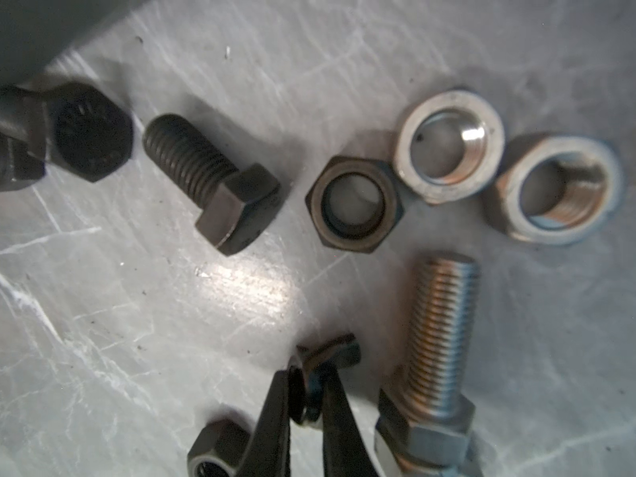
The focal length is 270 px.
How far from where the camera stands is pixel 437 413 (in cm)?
7.5

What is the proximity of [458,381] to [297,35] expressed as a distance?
100 mm

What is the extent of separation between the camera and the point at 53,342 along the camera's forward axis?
4.78 inches

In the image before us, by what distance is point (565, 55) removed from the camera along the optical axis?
2.60 inches

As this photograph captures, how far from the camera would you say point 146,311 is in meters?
0.107

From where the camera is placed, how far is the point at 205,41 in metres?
0.077

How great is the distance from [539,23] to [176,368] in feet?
0.519

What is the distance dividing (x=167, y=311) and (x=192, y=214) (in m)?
0.041

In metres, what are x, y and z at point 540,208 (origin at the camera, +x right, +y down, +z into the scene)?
(0.060, -0.008, 0.075)

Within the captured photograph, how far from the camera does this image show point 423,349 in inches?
3.03

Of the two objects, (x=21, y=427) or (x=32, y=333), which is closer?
(x=32, y=333)

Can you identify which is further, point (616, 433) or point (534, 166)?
point (616, 433)

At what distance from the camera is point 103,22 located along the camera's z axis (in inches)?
3.07

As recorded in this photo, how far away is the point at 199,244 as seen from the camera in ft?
0.313

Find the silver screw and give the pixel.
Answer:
(443,330)

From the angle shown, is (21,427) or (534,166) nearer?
(534,166)

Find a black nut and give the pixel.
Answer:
(340,351)

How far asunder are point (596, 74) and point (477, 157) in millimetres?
35

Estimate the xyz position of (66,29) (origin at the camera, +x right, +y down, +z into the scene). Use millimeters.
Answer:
(-74, -57, 73)
